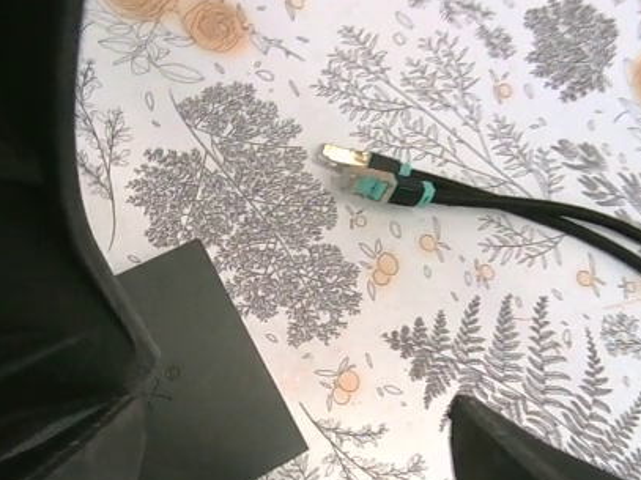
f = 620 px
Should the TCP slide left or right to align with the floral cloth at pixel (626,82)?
Right.
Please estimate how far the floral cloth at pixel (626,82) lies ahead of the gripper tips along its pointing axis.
Approximately 245 millimetres.
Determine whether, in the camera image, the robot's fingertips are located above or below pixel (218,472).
Above.
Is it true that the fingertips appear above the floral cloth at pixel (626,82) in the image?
No.
